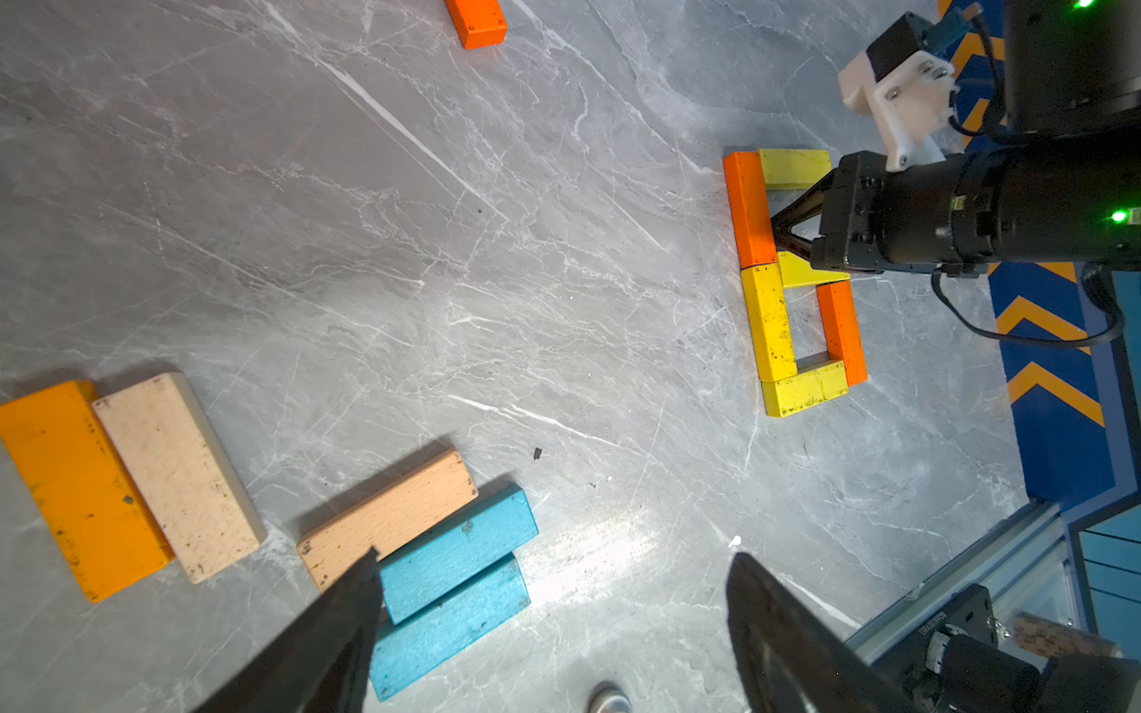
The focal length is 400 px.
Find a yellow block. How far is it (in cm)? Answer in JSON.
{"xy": [766, 305], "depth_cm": 33.1}
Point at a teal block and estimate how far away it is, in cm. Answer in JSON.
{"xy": [477, 536], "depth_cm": 23.3}
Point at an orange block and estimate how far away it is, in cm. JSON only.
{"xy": [743, 164], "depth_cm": 33.2}
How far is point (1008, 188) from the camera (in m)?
0.202
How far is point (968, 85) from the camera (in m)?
0.532
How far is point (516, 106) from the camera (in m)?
0.274
